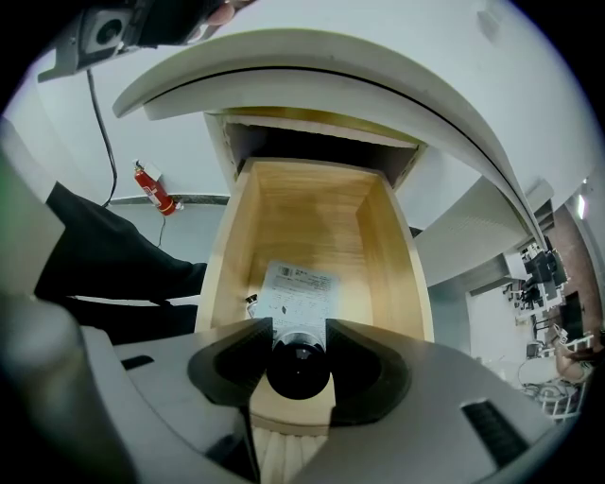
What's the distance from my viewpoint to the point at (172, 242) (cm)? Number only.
80.2

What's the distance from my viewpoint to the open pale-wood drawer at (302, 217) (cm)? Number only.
26.4

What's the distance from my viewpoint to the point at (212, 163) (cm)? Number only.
66.8

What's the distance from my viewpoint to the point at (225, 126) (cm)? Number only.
12.5

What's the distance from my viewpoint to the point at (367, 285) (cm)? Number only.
21.8

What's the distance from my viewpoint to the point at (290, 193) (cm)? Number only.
24.2

